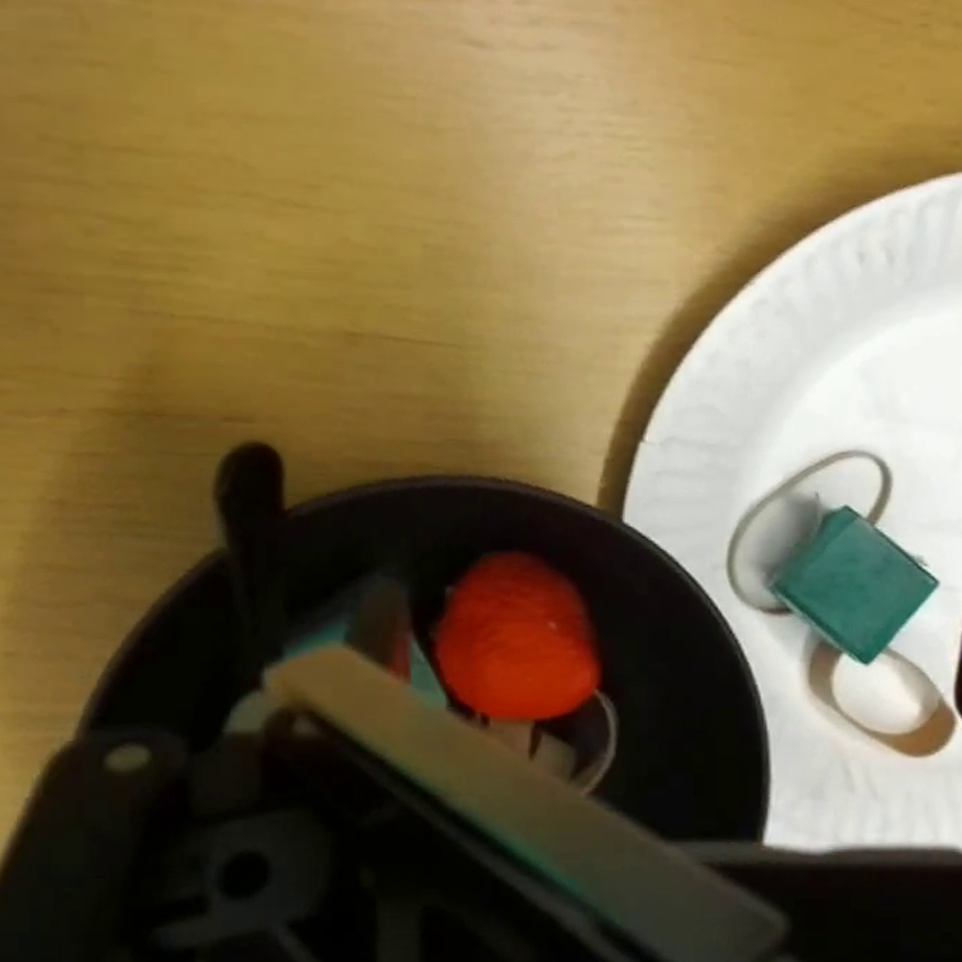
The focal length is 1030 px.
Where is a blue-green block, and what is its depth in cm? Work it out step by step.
Pixel: (850, 581)
Opposite edges: (804, 544), (901, 625)
Apparent size = √((901 - 804)² + (625 - 544)²) = 126 px
Real size ≈ 3.4 cm
Depth = focal length × real size / apparent size = 1030 × 3.4 / 126 = 27.8 cm
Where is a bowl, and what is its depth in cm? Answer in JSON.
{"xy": [417, 524], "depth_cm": 26.7}
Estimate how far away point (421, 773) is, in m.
0.09
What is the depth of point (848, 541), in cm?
29.2
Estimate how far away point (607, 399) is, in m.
0.30
